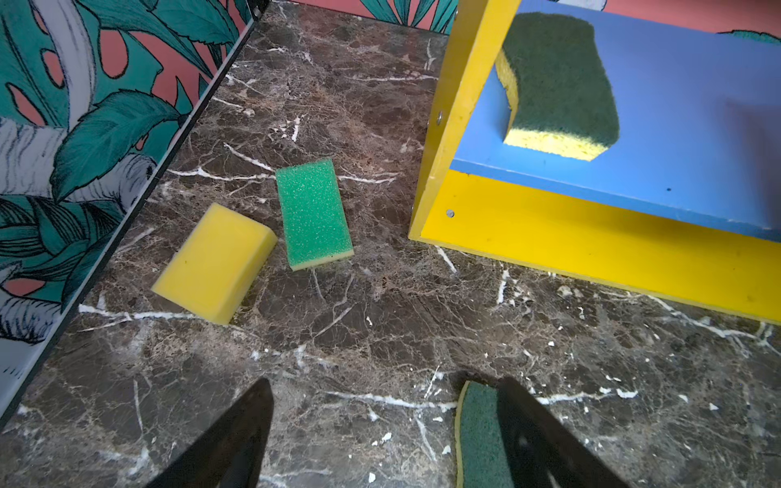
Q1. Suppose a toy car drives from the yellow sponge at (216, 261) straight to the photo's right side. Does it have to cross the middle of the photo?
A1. Yes

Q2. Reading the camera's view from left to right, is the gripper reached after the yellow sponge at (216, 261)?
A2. Yes

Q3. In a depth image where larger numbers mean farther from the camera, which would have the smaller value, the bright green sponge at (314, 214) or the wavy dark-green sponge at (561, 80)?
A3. The wavy dark-green sponge

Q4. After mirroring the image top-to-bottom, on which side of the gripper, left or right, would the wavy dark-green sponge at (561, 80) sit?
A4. Right

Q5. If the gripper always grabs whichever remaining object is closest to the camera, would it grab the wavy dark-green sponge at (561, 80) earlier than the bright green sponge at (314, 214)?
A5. Yes

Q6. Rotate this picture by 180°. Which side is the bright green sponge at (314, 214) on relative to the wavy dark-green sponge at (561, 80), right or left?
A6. Right

